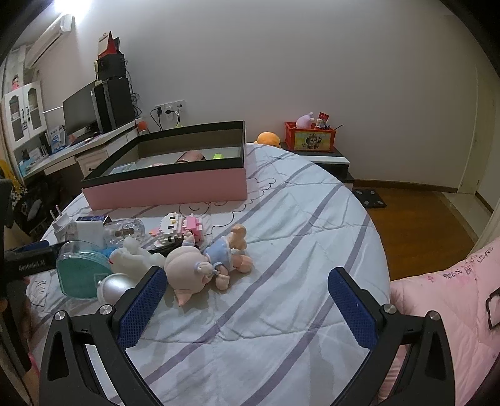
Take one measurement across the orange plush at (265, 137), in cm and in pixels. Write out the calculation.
Real size ~ 13.9 cm
Opposite edges: (257, 136), (280, 141)
Size in pixels = sqrt((280 - 257)**2 + (141 - 136)**2) = 24 px
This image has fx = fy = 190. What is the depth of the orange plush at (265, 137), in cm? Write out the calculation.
Depth = focal length * real size / size in pixels = 190 * 13.9 / 24 = 110.0 cm
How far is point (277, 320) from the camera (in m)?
0.122
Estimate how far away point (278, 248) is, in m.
0.177
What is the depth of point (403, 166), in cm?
140.5
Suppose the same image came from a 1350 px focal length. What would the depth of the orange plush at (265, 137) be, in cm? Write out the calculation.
Depth = focal length * real size / size in pixels = 1350 * 13.9 / 24 = 781.9 cm
